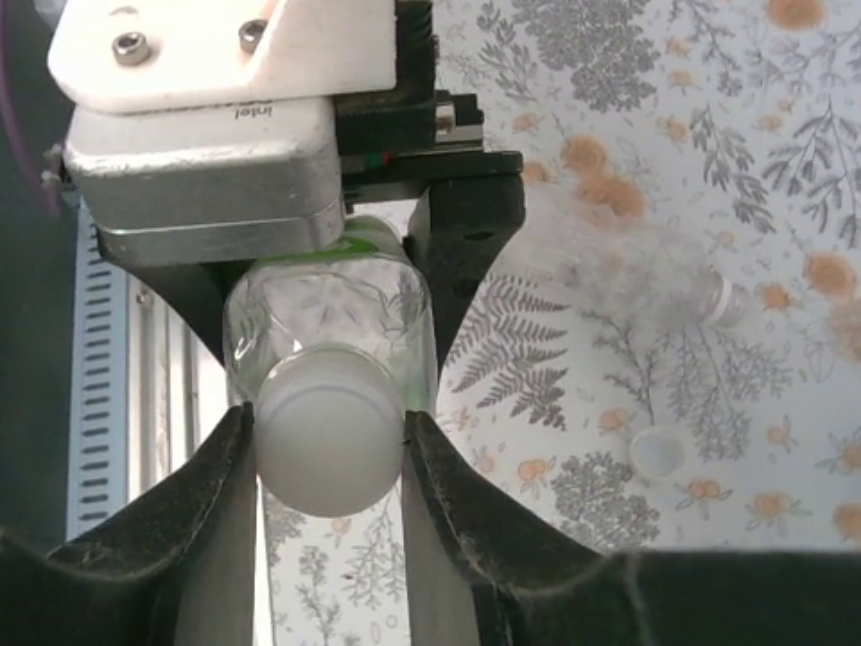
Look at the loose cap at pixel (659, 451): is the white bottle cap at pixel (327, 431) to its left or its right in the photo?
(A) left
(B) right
A
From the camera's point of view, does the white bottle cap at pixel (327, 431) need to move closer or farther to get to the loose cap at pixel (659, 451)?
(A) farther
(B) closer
A
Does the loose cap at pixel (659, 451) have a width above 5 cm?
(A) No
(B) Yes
A
